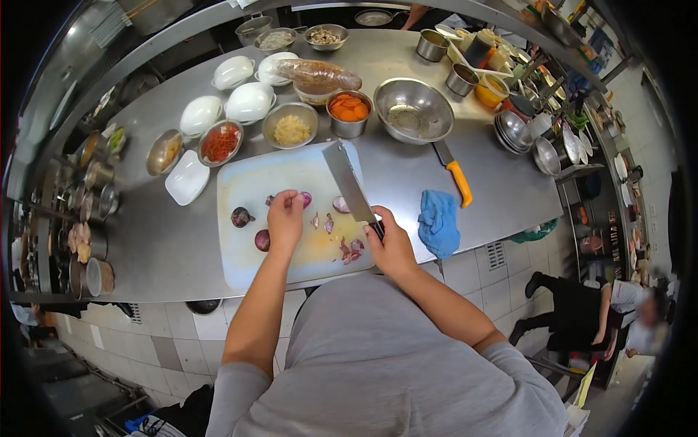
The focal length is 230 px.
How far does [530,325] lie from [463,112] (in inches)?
77.11

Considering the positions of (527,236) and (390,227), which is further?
(527,236)

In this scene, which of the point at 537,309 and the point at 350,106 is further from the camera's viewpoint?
the point at 537,309

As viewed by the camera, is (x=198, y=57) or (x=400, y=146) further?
(x=198, y=57)

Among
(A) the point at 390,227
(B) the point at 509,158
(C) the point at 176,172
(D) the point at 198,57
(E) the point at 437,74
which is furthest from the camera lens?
(D) the point at 198,57

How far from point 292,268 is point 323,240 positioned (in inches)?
4.08

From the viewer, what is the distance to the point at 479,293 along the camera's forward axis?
4.648ft

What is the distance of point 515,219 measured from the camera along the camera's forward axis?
1.985 feet

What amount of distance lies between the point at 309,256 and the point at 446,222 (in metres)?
0.359

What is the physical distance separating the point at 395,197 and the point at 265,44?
2.526 feet

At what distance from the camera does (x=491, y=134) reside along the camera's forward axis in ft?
2.240

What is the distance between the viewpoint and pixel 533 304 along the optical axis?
4.635 ft

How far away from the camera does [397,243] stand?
1.291 feet

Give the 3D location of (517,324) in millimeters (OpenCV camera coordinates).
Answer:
(1535, 910, 1384)

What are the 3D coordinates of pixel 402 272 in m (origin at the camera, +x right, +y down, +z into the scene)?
(0.102, 0.090, 0.385)

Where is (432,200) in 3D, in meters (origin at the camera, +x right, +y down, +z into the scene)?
(0.238, -0.057, 0.575)

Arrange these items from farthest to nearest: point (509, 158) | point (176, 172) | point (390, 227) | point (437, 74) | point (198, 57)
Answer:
point (198, 57)
point (437, 74)
point (509, 158)
point (176, 172)
point (390, 227)

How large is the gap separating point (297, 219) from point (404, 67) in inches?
28.91

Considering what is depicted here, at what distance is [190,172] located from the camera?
0.549 m

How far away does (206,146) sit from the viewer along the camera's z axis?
570 mm

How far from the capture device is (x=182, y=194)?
532 mm

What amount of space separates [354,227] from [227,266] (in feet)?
1.108

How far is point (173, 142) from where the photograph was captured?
526 millimetres
